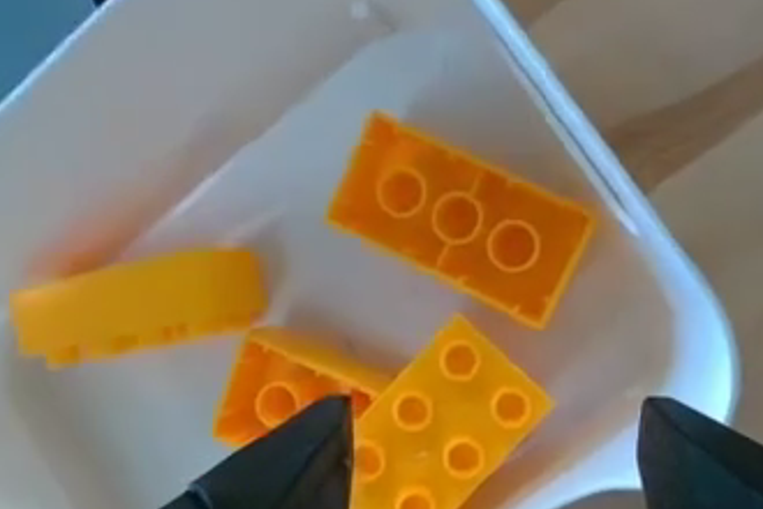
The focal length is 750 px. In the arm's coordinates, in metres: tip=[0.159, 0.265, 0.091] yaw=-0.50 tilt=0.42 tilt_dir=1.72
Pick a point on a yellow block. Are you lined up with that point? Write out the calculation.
Yellow block: at (165, 299)
Going straight down, the gripper lands at: (574, 367)
Offset right in the image ≈ -0.108 m
Offset up in the image ≈ 0.018 m
Image right, in the arm's axes = (cos(yaw), sin(yaw)) = (cos(-0.50), sin(-0.50)) = (0.878, -0.479)
Image up, in the arm's axes = (-sin(yaw), cos(yaw)) = (0.479, 0.878)
Move = offset right · image right + offset up · image up = -0.108 · (0.878, -0.479) + 0.018 · (0.479, 0.878) = (-0.086, 0.068) m
Goal = tip + move = (0.159, 0.265) + (-0.086, 0.068) = (0.073, 0.333) m
Distance to move = √((-0.086)² + 0.068²) = 0.110 m
Lined up (within 0.02 m)? 0.110 ≥ 0.02, so no
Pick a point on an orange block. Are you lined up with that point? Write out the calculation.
Orange block: at (431, 204)
Going straight down, the gripper lands at: (574, 367)
Offset right in the image ≈ -0.035 m
Offset up in the image ≈ 0.043 m
Image right, in the arm's axes = (cos(yaw), sin(yaw)) = (cos(-0.50), sin(-0.50)) = (0.878, -0.479)
Image up, in the arm's axes = (-sin(yaw), cos(yaw)) = (0.479, 0.878)
Move = offset right · image right + offset up · image up = -0.035 · (0.878, -0.479) + 0.043 · (0.479, 0.878) = (-0.010, 0.055) m
Goal = tip + move = (0.159, 0.265) + (-0.010, 0.055) = (0.149, 0.320) m
Distance to move = √((-0.010)² + 0.055²) = 0.056 m
Lined up (within 0.02 m)? 0.056 ≥ 0.02, so no
